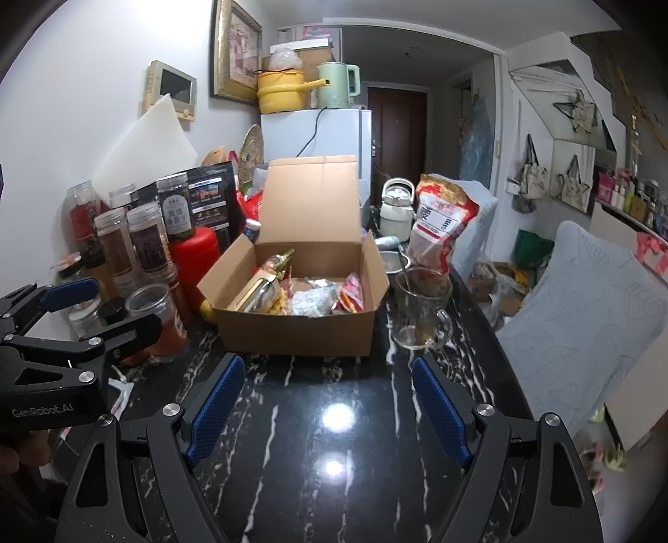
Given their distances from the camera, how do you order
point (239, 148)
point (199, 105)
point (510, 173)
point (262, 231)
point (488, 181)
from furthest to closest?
point (488, 181) > point (510, 173) > point (239, 148) > point (199, 105) > point (262, 231)

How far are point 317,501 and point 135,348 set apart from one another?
23.3 centimetres

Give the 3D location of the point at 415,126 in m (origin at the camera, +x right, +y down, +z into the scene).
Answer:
(1.295, -2.388, 3.173)

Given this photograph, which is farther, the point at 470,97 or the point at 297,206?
the point at 470,97

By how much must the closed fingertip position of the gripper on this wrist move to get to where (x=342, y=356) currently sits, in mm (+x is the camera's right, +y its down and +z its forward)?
(20, 71, 254)

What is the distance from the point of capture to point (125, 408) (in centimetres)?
26.4

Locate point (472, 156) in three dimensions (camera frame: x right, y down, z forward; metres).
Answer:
(1.224, -1.097, 1.748)

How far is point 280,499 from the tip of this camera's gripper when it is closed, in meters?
0.207

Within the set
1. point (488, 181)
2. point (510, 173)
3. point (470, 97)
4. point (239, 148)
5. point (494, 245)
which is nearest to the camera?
point (239, 148)

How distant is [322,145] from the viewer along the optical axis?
3.410 feet

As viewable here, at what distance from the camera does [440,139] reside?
2.899 metres

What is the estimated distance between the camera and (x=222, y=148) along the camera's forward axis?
0.473 meters

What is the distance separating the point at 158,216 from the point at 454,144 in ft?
11.085

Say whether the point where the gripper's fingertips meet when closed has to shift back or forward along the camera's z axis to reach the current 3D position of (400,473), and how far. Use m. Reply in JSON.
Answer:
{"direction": "forward", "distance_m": 0.092}

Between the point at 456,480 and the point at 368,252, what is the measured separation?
393 mm

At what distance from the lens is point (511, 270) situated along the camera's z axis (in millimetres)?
1885

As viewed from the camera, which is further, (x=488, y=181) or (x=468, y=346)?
(x=488, y=181)

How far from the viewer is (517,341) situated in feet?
1.893

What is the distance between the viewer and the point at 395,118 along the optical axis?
3163mm

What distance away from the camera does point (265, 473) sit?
225 millimetres

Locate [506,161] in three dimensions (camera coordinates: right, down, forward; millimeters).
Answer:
(1370, -959, 1461)

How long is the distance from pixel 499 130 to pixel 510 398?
200.6 cm

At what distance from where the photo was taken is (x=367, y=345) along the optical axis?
37.1cm

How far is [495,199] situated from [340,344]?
602mm

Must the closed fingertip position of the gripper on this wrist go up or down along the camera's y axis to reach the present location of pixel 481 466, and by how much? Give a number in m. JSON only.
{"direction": "down", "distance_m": 0.016}

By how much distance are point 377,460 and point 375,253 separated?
316 millimetres

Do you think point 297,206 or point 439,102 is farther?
point 439,102
